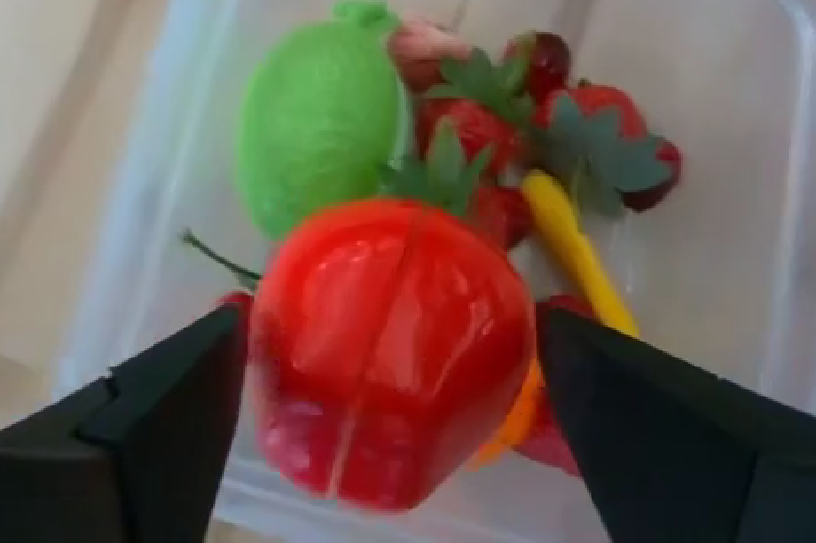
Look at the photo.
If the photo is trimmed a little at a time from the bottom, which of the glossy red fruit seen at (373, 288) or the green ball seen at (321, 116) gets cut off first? The glossy red fruit
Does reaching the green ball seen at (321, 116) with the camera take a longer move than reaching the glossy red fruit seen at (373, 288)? Yes
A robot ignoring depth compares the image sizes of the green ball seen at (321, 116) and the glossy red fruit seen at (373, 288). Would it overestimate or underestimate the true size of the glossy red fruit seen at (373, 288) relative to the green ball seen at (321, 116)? Overestimate
